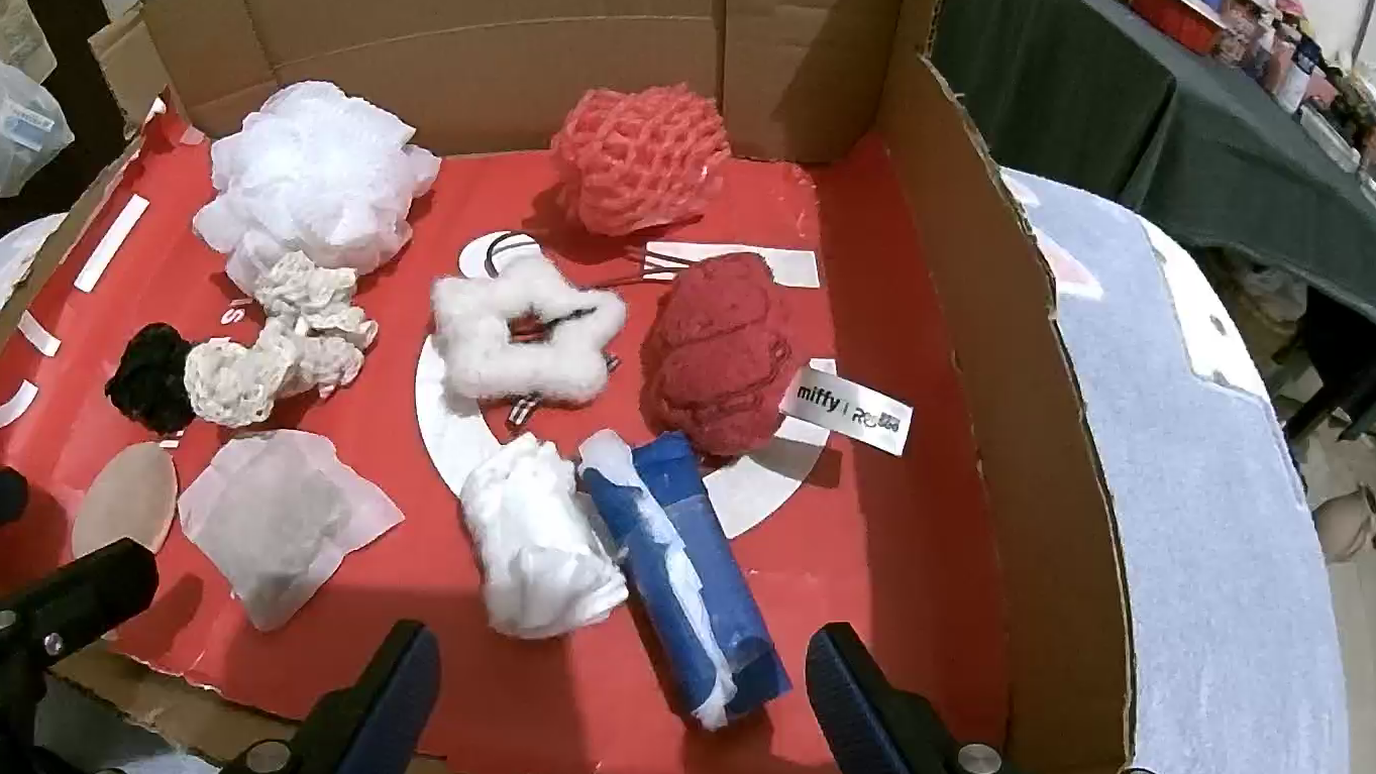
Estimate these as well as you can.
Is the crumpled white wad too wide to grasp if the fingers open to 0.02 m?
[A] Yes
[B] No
A
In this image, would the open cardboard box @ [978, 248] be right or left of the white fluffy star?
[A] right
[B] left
A
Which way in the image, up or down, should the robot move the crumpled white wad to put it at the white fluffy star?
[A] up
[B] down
A
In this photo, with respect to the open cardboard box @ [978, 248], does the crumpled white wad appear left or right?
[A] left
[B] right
A
